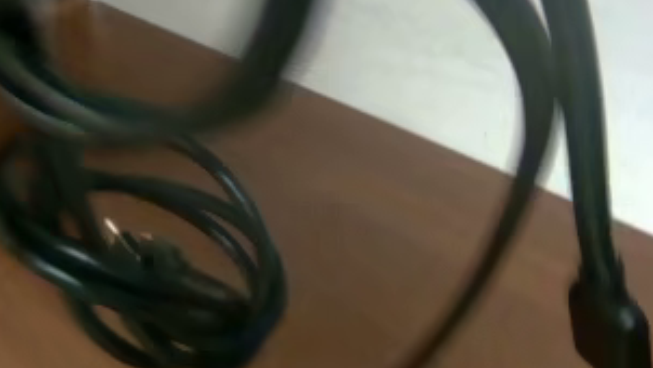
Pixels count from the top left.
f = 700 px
**Question:** how far apart the surface at 597,9 and the surface at 641,295
I need it in inches.
**Answer:** 9.8

**Question:** What depth does the camera see the surface at 597,9 at, in inches?
**Answer:** 24.2

**Question:** Which is closer: the surface at 383,139, the surface at 517,260?
**Answer:** surface at 517,260

**Question:** From this vantage point, how far off is the surface at 459,202, in inches?
**Answer:** 28.5

**Question:** Compute the depth of the surface at 223,35 in camera coordinates. I need it in inches.
**Answer:** 37.7

**Question:** For this image, determine the depth of the surface at 641,295. I need it in inches.
**Answer:** 24.6

**Question:** Please determine how far apart the surface at 223,35 and the surface at 22,3 are. I need it in inches.
**Answer:** 34.1

